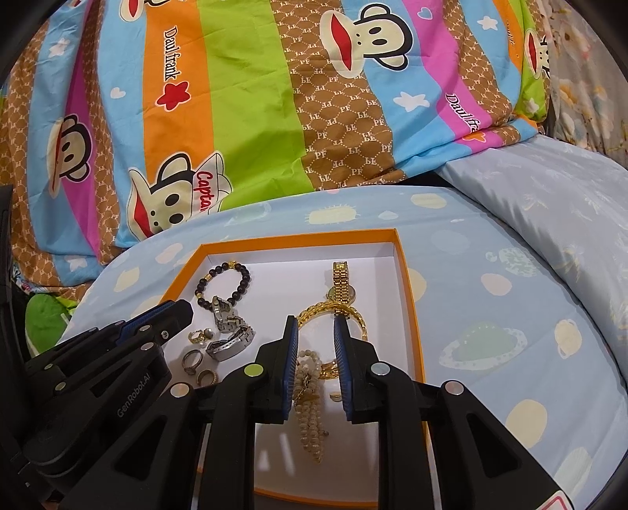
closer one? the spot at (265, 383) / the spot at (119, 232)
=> the spot at (265, 383)
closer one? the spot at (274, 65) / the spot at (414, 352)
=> the spot at (414, 352)
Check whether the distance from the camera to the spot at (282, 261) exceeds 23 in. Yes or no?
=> no
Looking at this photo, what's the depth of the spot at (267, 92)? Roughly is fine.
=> 13 in
